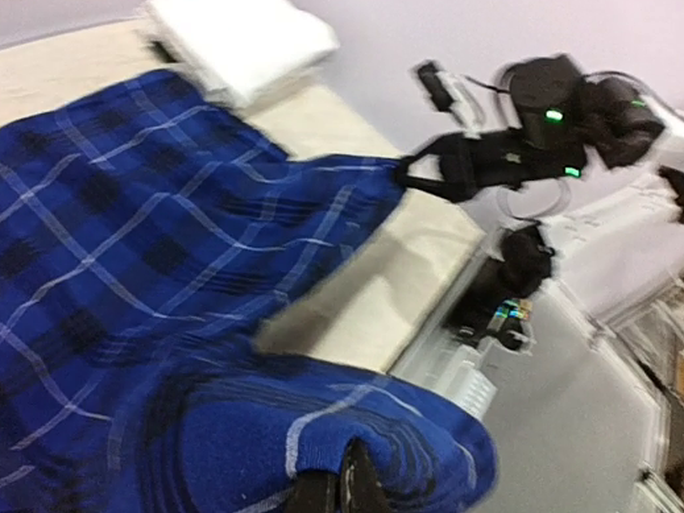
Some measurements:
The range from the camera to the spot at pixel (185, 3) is 0.592 meters.
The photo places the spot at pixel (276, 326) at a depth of 0.481 meters.
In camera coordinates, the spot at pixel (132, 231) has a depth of 0.450 meters.
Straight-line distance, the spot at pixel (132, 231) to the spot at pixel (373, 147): 0.456 meters.
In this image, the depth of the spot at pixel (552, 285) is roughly 0.769 meters.
